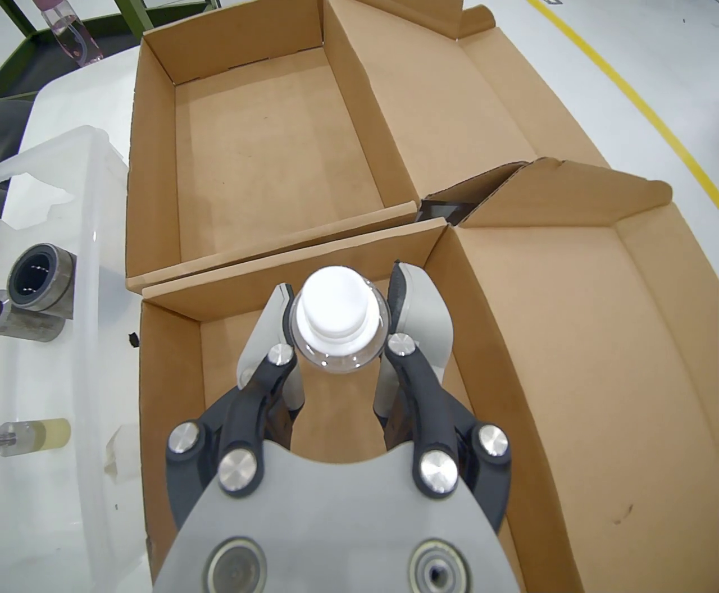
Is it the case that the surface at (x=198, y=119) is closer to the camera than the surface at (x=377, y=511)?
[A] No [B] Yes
[A] No

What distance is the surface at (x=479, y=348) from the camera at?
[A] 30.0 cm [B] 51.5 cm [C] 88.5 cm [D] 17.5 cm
[D] 17.5 cm

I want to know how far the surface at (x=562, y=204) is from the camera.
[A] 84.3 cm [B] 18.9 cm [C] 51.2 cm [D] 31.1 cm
[B] 18.9 cm

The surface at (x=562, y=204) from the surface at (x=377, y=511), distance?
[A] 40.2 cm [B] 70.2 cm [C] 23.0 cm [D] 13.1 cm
[C] 23.0 cm

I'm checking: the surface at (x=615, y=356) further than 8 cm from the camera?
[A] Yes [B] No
[A] Yes

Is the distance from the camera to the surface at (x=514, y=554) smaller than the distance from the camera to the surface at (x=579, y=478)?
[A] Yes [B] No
[B] No

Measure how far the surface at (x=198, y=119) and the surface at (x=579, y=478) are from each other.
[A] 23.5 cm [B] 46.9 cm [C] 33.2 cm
[B] 46.9 cm

